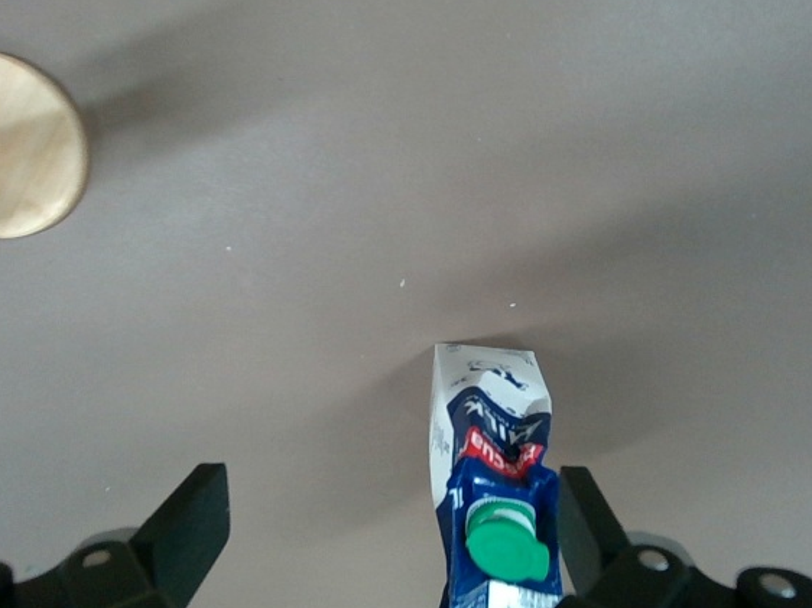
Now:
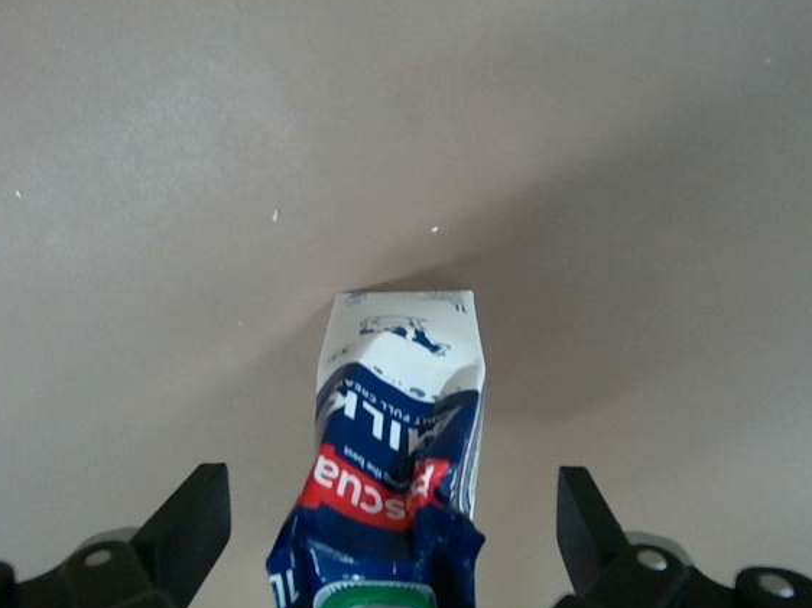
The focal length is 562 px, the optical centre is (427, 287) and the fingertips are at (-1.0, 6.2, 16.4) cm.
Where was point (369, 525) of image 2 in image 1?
[499, 473]
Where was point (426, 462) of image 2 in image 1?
[529, 445]
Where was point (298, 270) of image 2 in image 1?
[411, 323]
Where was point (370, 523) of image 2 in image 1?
[500, 473]
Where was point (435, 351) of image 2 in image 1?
[519, 387]
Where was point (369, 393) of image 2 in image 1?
[486, 405]
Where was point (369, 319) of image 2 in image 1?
[472, 362]
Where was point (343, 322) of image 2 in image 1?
[451, 362]
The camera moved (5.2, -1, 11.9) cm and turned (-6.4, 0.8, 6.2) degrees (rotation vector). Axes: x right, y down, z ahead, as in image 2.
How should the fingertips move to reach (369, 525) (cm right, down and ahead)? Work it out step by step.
In image 1: (499, 473)
Lens distortion: small
Corrected for the turn = (499, 473) rotated by (6.4, -0.8, -6.2) degrees = (505, 397)
Parallax in x = 505 - 369 = 136 px
Pixels from centre = 505 - 427 = 78 px
Depth = (focal length · move right - pixels from centre · move ahead) / parallax = (562 · 5.2 - 78 · 11.9) / 136 = (2922.4 - 928.2) / 136 = 1994.2 / 136 = 14.7 cm
Right of the camera = (x - centre x) · depth / focal length = (369 - 427) · 14.7 / 562 = -1.5 cm
Down from the camera = (y - centre y) · depth / focal length = (525 - 287) · 14.7 / 562 = 6.2 cm
Offset = (right, down, depth) - fingertips = (-1.5, 6.2, 14.7) - (-1.0, 6.2, 16.4) = (-0.5, 0.0, -1.7) cm
Between the fingers? yes
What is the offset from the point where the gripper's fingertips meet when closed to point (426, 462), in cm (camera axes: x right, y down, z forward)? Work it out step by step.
In image 1: (529, 445)
Lens distortion: small
Corrected for the turn = (529, 445) rotated by (6.4, -0.8, -6.2) degrees = (531, 368)
Parallax in x = 531 - 426 = 105 px
Pixels from centre = 531 - 427 = 104 px
Depth = (focal length · move right - pixels from centre · move ahead) / parallax = (562 · 5.2 - 104 · 11.9) / 105 = (2922.4 - 1237.6) / 105 = 1684.8 / 105 = 16.0 cm
Right of the camera = (x - centre x) · depth / focal length = (426 - 427) · 16.0 / 562 = 0.0 cm
Down from the camera = (y - centre y) · depth / focal length = (462 - 287) · 16.0 / 562 = 5.0 cm
Offset = (right, down, depth) - fingertips = (0.0, 5.0, 16.0) - (-1.0, 6.2, 16.4) = (1.0, -1.2, -0.4) cm
Between the fingers? maybe
